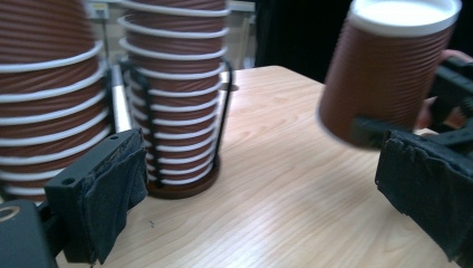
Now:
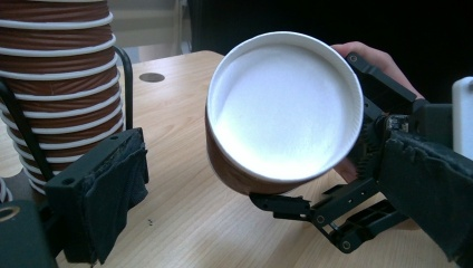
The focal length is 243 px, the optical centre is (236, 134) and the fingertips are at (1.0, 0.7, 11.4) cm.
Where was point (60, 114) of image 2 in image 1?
[178, 109]
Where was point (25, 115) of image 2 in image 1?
[153, 108]
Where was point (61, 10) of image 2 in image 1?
[197, 23]
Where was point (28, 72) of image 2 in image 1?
[164, 71]
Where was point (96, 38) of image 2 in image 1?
[214, 46]
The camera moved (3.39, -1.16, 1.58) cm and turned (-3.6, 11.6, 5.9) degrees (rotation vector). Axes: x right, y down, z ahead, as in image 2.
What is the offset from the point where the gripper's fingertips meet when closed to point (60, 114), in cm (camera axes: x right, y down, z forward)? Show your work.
Match in image 1: (178, 109)
Lens distortion: small
With the camera's turn undone = (178, 109) rotated by (3.6, -11.6, -5.9) degrees = (119, 100)
Shift in x = 119 - 60 = 59 px
Pixels from centre = 119 - 236 = -117 px
Depth = (focal length × move right - pixels from centre × move ahead) / shift = (243 × 3.39 - (-117) × 1.58) / 59 = (823.77 - (-184.86)) / 59 = 1008.63 / 59 = 17.1 cm
Right of the camera = (x - centre x) × depth / focal length = (60 - 236) × 17.1 / 243 = -12.4 cm
Down from the camera = (y - centre y) × depth / focal length = (114 - 134) × 17.1 / 243 = -1.4 cm
From the fingertips = (right, down, depth) - fingertips = (-12.4, -1.4, 17.1) - (1.0, 0.7, 11.4) = (-13.4, -2.1, 5.7) cm
Would the fingertips close on that exact spot? no
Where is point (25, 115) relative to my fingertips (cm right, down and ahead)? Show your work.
Match in image 1: (153, 108)
Lens distortion: small
With the camera's turn undone = (153, 108) rotated by (3.6, -11.6, -5.9) degrees = (89, 101)
Shift in x = 89 - 25 = 64 px
Pixels from centre = 89 - 236 = -147 px
Depth = (focal length × move right - pixels from centre × move ahead) / shift = (243 × 3.39 - (-147) × 1.58) / 64 = (823.77 - (-232.26)) / 64 = 1056.03 / 64 = 16.5 cm
Right of the camera ≈ -14.5 cm
Down from the camera ≈ -1.3 cm
From the fingertips = (right, down, depth) - fingertips = (-14.5, -1.3, 16.5) - (1.0, 0.7, 11.4) = (-15.5, -2.0, 5.1) cm
Would the fingertips close on that exact spot? no
